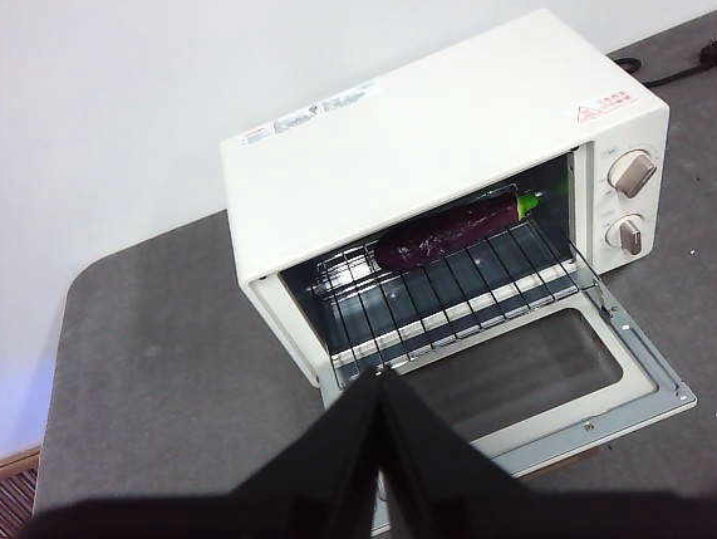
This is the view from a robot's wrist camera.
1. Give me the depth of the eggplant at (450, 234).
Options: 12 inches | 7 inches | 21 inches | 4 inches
21 inches
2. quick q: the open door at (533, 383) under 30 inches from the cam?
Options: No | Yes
Yes
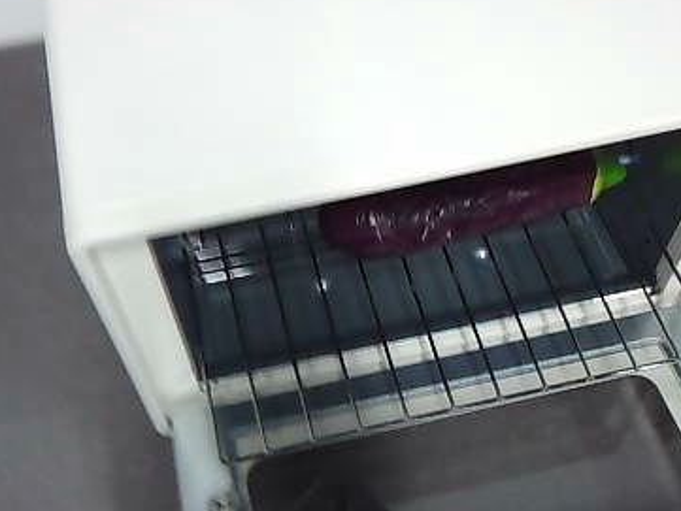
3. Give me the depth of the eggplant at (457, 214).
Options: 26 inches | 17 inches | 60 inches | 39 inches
17 inches
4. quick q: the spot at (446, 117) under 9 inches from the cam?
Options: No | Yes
No
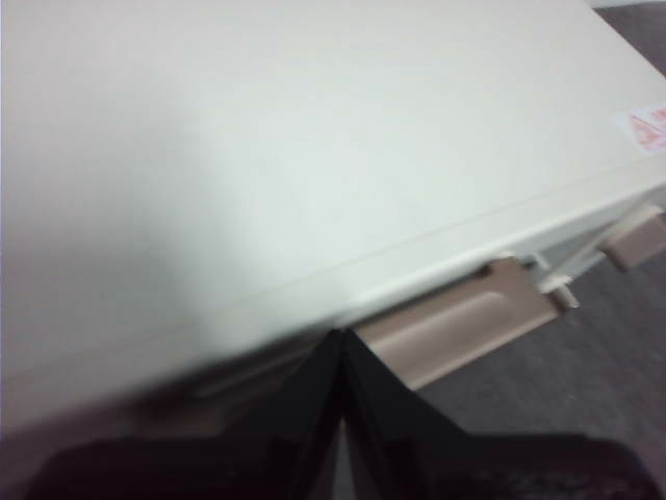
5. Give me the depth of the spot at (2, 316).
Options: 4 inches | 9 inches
4 inches
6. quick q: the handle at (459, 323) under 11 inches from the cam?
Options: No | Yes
Yes
